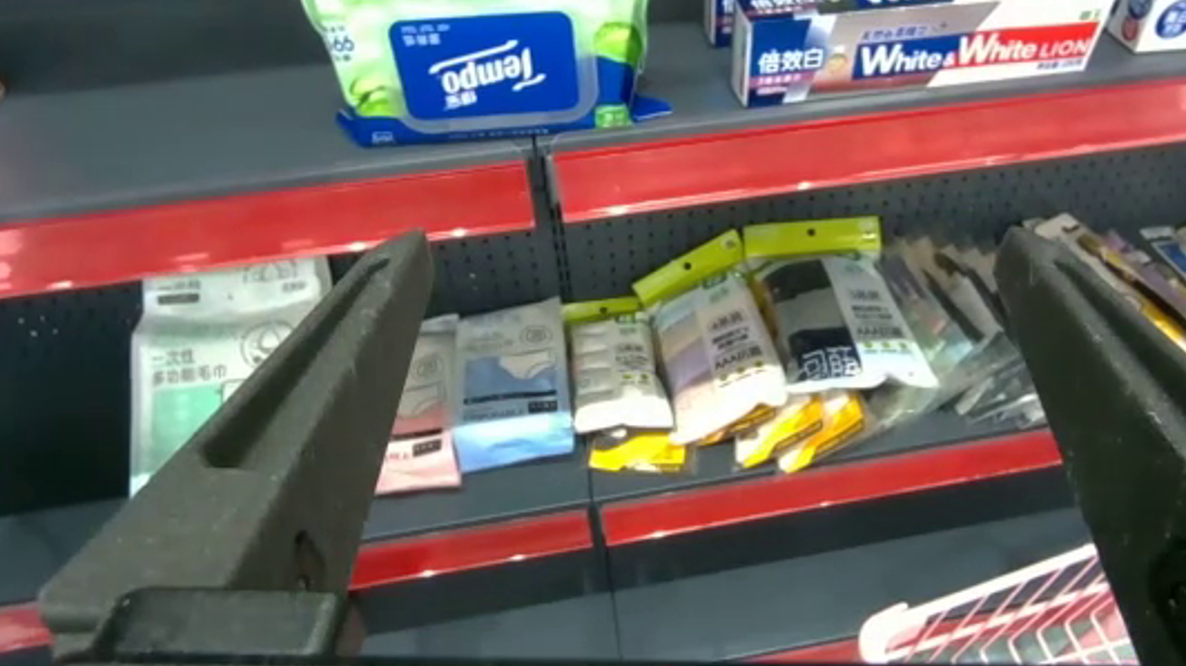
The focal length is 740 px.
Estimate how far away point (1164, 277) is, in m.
0.893
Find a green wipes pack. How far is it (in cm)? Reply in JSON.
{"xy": [484, 38], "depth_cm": 39.1}
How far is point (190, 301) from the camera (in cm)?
74.3
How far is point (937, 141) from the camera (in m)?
0.451
